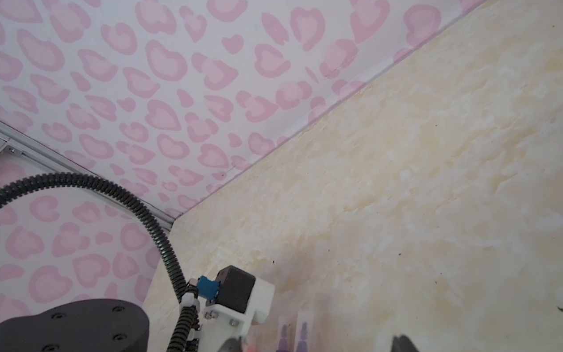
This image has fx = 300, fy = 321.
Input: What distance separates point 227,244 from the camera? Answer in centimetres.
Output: Approximately 56.8 centimetres.
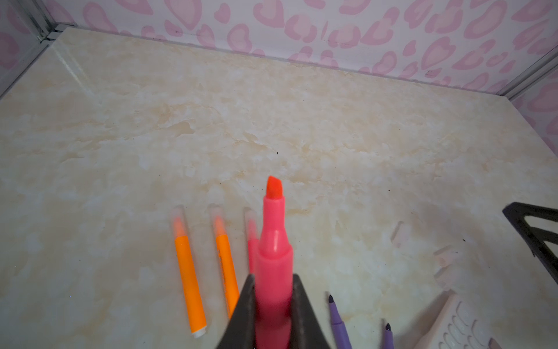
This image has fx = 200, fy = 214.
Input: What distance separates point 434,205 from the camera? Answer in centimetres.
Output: Approximately 33.6 centimetres.
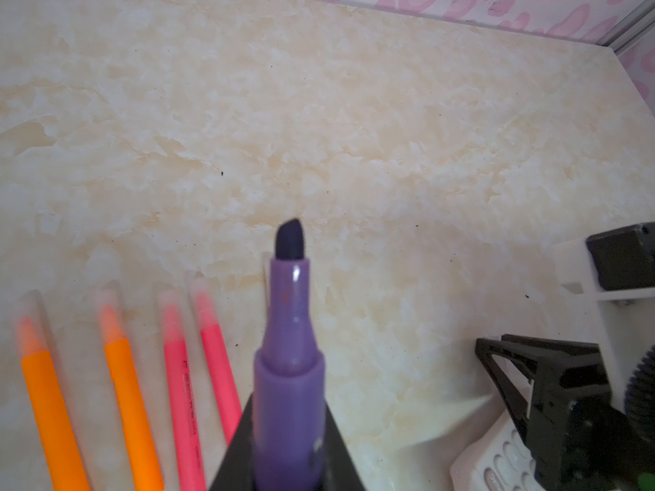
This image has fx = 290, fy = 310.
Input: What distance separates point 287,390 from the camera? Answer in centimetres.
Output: Approximately 5.6 centimetres.
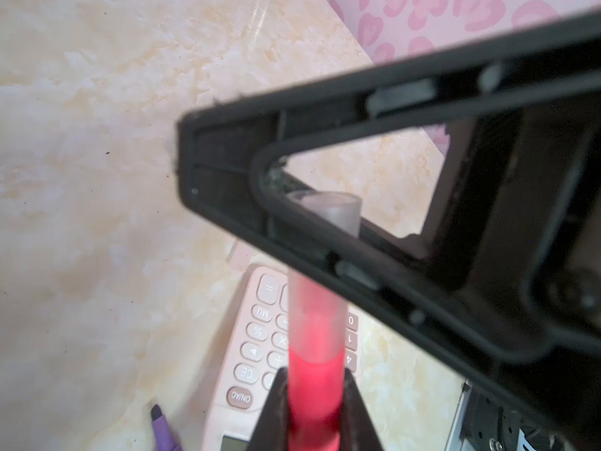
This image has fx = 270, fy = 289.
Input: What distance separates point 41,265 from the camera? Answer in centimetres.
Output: Approximately 18.7 centimetres.
